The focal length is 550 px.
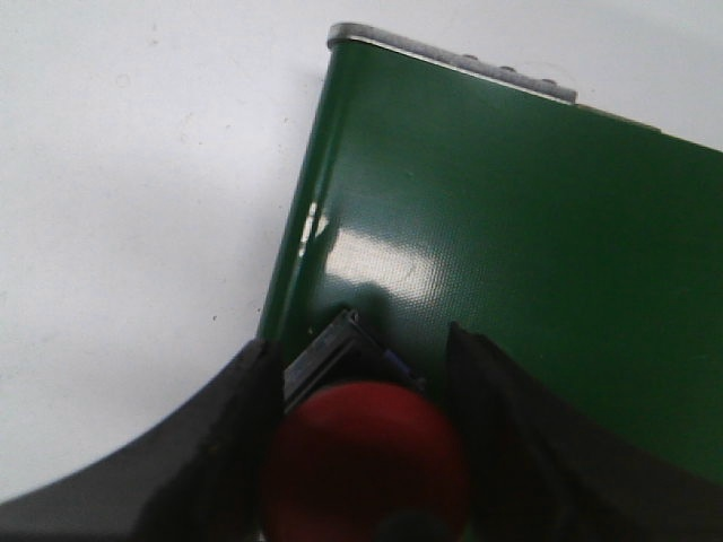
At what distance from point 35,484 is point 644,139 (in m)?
0.267

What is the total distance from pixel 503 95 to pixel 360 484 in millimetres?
129

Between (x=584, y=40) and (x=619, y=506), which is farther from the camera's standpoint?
(x=584, y=40)

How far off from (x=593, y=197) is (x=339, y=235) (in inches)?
3.35

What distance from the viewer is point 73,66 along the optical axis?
0.746 ft

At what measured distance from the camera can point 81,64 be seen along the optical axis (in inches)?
8.97

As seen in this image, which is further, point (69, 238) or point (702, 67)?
point (702, 67)

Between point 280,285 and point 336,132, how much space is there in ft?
0.168

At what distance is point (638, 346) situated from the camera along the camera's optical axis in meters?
0.187

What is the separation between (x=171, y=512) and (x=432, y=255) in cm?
12.4

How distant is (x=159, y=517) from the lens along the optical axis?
61 mm

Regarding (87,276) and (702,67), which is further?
(702,67)

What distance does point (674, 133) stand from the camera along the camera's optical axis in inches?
10.41

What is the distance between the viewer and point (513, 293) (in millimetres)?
181

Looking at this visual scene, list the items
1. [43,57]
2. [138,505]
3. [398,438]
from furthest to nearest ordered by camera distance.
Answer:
[43,57], [398,438], [138,505]

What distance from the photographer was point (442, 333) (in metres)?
0.178

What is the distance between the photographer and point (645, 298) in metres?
0.187

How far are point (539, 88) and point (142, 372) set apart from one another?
189 millimetres

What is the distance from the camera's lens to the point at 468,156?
0.178 meters

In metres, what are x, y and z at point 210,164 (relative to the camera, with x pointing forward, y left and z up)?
(0.235, 0.064, 0.035)

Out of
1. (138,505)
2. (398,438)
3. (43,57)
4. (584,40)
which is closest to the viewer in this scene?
(138,505)

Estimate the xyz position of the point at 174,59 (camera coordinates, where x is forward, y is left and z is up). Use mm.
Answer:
(233, 78, 78)

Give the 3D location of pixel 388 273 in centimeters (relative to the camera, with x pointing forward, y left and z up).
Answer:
(17.5, -0.8, -0.9)
